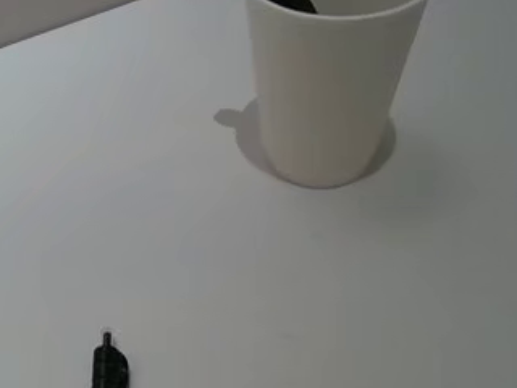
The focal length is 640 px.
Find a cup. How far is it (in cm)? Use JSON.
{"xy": [327, 67], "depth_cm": 27.5}
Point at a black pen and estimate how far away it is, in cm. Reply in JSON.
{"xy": [107, 361], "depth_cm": 27.3}
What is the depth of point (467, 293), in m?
0.295
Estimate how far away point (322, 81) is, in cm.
28.2
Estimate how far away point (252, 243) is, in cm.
32.3
